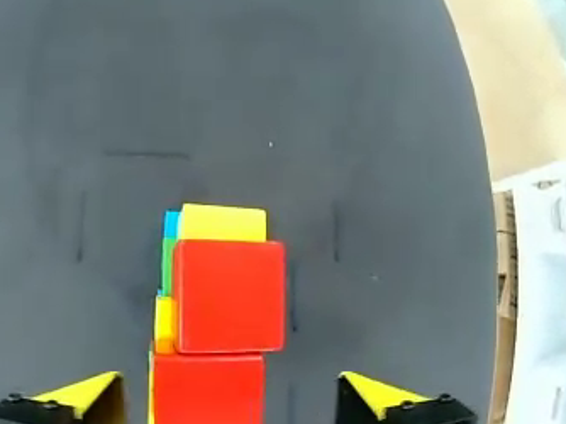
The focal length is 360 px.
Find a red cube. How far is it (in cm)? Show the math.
Pixel: (226, 280)
Endpoints: (228, 240), (230, 351)
Span in pixels = sqrt((230 - 228)**2 + (351 - 240)**2) = 111 px
Actual span ~ 3.0 cm
Depth = focal length * actual span / span in pixels = 360 * 3.0 / 111 = 9.7 cm
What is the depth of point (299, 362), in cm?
22.1
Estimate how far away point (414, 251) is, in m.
0.250
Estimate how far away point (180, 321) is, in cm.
9.1
